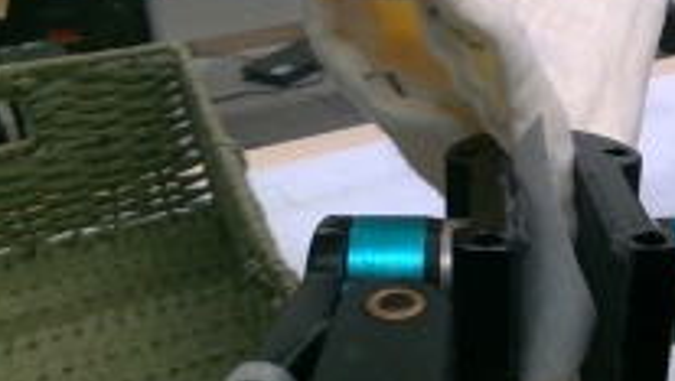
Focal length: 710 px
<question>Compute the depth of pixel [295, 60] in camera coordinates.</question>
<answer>I'd say 100.5 inches.</answer>
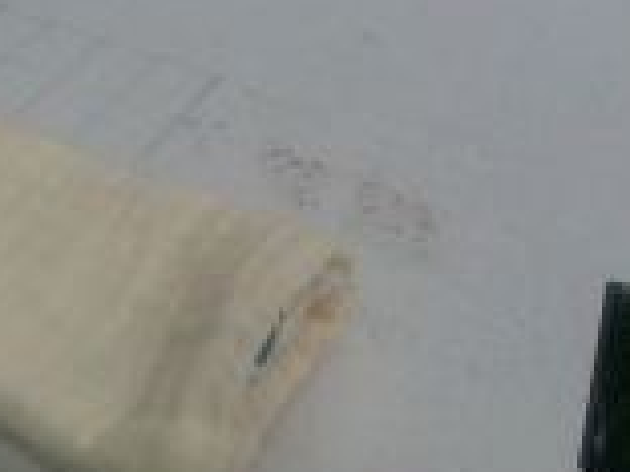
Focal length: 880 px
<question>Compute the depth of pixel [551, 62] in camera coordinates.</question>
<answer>I'd say 11.0 inches.</answer>
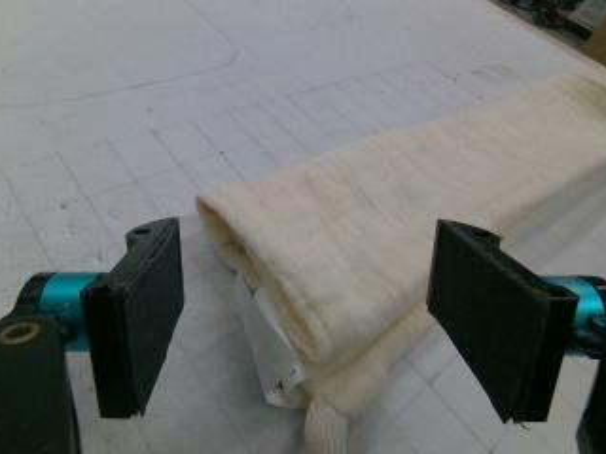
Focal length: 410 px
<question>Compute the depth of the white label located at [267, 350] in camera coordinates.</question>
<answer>I'd say 4.5 inches.</answer>
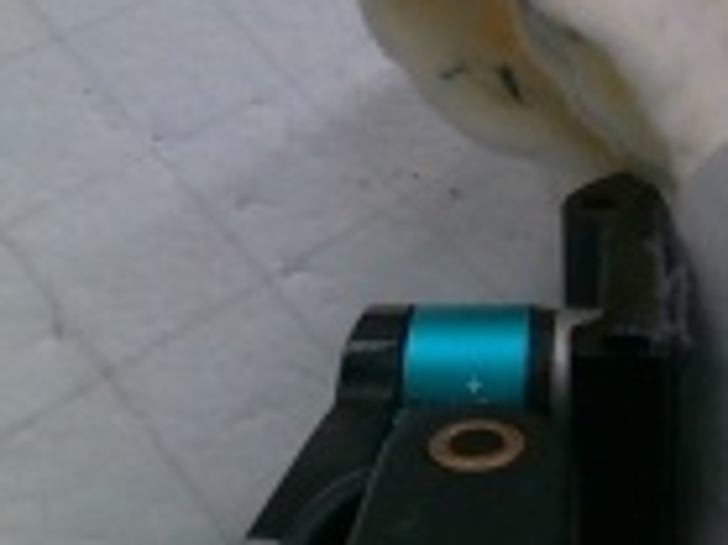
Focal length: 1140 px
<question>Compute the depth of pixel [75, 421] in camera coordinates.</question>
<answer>I'd say 5.0 inches.</answer>
